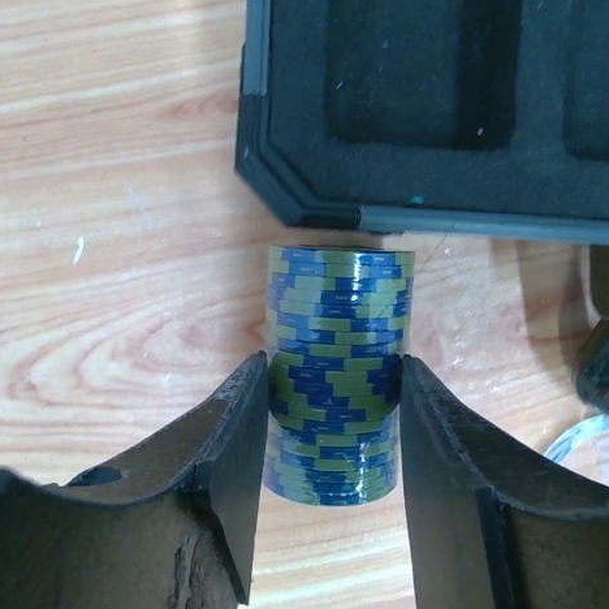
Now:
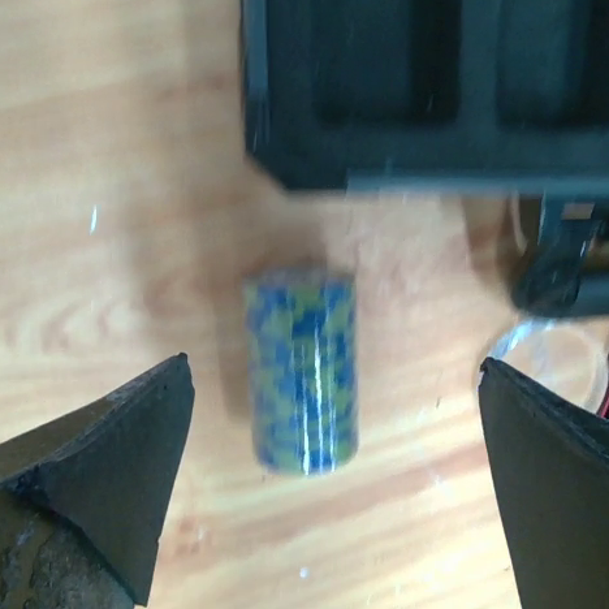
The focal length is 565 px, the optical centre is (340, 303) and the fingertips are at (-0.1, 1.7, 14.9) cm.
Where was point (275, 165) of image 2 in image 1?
[269, 186]
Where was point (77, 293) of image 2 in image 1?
[52, 334]
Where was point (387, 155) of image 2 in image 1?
[415, 186]
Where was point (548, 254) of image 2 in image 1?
out of view
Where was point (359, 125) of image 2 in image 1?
[382, 144]
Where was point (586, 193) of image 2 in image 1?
out of view
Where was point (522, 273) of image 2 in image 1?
[592, 352]
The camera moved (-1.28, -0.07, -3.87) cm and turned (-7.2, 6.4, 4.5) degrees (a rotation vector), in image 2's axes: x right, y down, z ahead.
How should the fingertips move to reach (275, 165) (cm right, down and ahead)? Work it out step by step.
Same point in image 1: (269, 186)
Lens distortion: small
Corrected for the turn = (269, 186) rotated by (7.2, -6.4, -4.5) degrees = (188, 115)
Disparity in x = 188 - 275 = -87 px
Pixels from centre = 188 - 340 = -152 px
Depth = (focal length * move right - pixels from centre * move ahead) / disparity = (565 * (-1.28) - (-152) * (-3.87)) / (-87) = (-723.2 - 588.24) / (-87) = -1311.44 / (-87) = 15.1 cm
Right of the camera = (x - centre x) * depth / focal length = (275 - 340) * 15.1 / 565 = -1.7 cm
Down from the camera = (y - centre y) * depth / focal length = (165 - 303) * 15.1 / 565 = -3.7 cm
Offset = (right, down, depth) - fingertips = (-1.7, -3.7, 15.1) - (-0.1, 1.7, 14.9) = (-1.6, -5.4, 0.2) cm
Would closing now pinch that exact spot? no
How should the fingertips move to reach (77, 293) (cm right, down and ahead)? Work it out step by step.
Same point in image 1: (52, 334)
Lens distortion: small
Corrected for the turn = (52, 334) rotated by (7.2, -6.4, -4.5) degrees = (-31, 289)
Disparity in x = -31 - 77 = -108 px
Pixels from centre = -31 - 340 = -371 px
Depth = (focal length * move right - pixels from centre * move ahead) / disparity = (565 * (-1.28) - (-371) * (-3.87)) / (-108) = (-723.2 - 1435.77) / (-108) = -2158.97 / (-108) = 20.0 cm
Right of the camera = (x - centre x) * depth / focal length = (77 - 340) * 20.0 / 565 = -9.3 cm
Down from the camera = (y - centre y) * depth / focal length = (293 - 303) * 20.0 / 565 = -0.4 cm
Offset = (right, down, depth) - fingertips = (-9.3, -0.4, 20.0) - (-0.1, 1.7, 14.9) = (-9.2, -2.1, 5.1) cm
Would closing now pinch that exact spot? no
